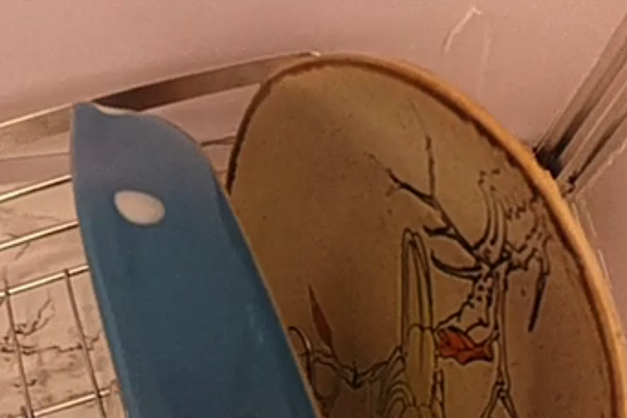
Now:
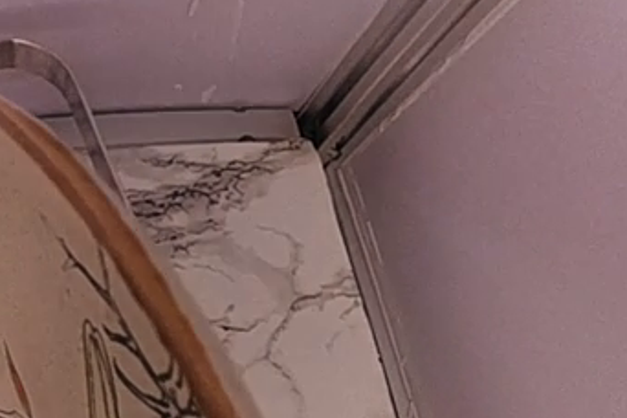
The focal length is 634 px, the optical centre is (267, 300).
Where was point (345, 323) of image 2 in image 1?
hidden
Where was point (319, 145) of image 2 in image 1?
[557, 176]
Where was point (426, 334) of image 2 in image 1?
out of view
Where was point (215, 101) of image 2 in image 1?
hidden
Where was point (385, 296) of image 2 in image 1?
hidden
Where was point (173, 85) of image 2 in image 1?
hidden
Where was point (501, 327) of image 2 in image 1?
out of view
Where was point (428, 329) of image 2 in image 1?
out of view
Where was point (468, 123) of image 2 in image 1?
out of view
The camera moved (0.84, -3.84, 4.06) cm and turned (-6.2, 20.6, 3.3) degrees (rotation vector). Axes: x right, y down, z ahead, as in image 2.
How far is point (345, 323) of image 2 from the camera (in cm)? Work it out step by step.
Same point in image 1: hidden, so can't triangulate
Depth by eye ~ 31.9 cm
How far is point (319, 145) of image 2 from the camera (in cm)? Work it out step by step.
Same point in image 1: (557, 176)
Lens distortion: too large to triangulate
Depth by eye ~ 36.5 cm
